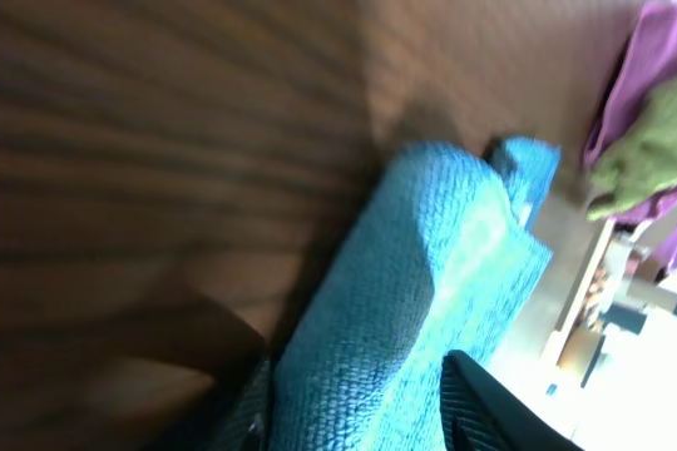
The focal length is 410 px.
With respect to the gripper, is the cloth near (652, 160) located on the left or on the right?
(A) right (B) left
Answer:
A
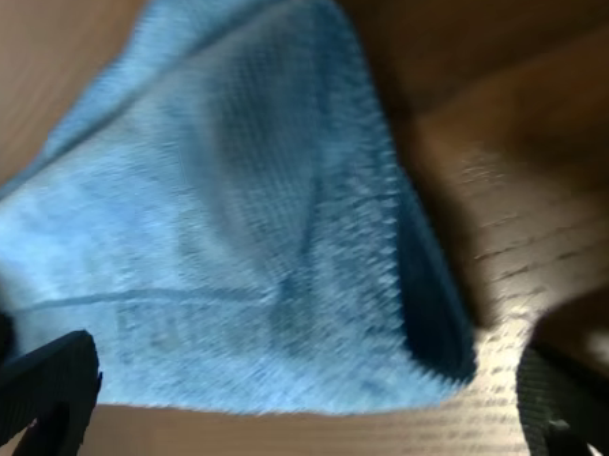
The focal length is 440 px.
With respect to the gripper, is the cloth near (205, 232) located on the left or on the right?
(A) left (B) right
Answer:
A
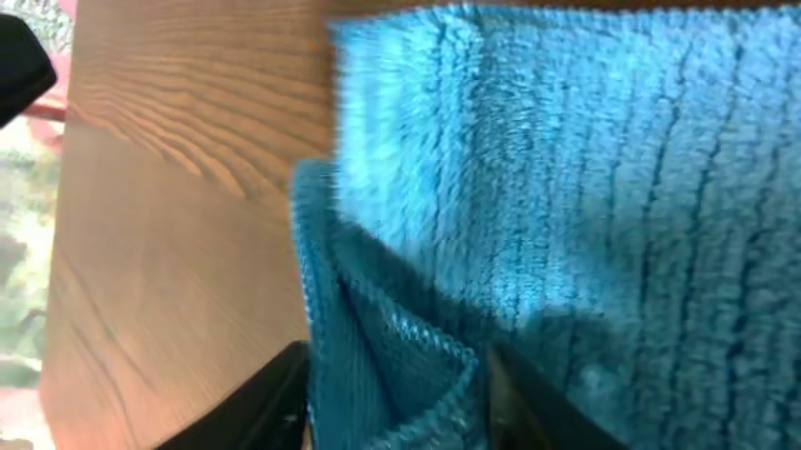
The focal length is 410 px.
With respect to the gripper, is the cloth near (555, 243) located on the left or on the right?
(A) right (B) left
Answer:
A
